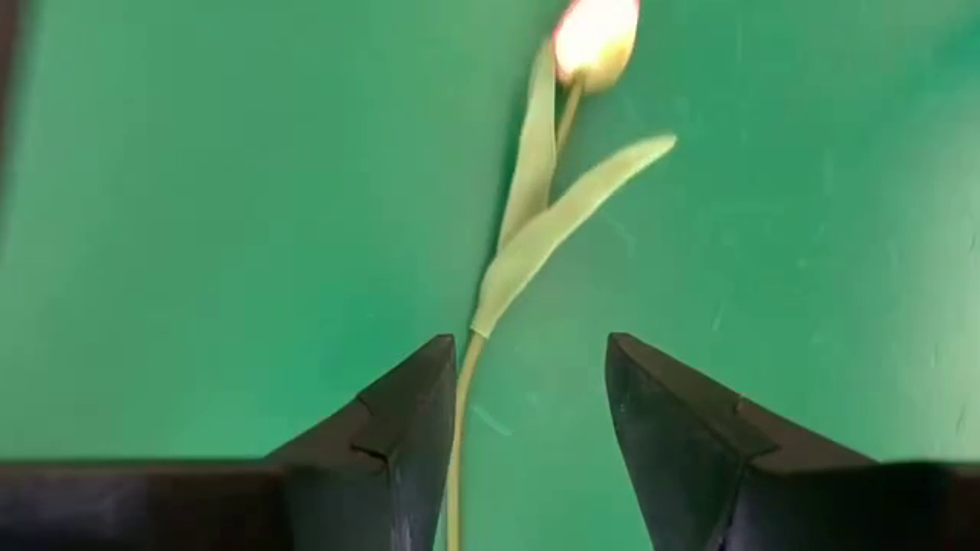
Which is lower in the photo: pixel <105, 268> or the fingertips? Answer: the fingertips
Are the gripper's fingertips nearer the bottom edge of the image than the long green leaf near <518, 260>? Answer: yes
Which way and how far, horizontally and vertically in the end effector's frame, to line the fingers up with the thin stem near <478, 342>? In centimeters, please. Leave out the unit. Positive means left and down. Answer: 1.4, 4.0
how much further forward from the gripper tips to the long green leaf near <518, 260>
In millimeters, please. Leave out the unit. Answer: 94
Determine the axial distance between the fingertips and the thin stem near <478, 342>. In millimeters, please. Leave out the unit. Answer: 82
